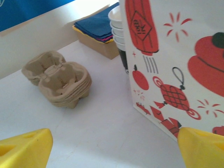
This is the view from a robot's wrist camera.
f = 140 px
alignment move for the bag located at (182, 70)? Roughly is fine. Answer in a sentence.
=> To aim the arm at the bag located at (182, 70), jog it 65 millimeters to the right and 27 millimeters up.
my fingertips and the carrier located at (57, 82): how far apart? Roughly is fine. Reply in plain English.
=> Distance from the fingertips to the carrier located at (57, 82): 283 millimeters.
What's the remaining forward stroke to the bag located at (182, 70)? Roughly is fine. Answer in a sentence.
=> The bag located at (182, 70) lies ahead of the gripper tips, along the gripper axis, by 56 millimeters.
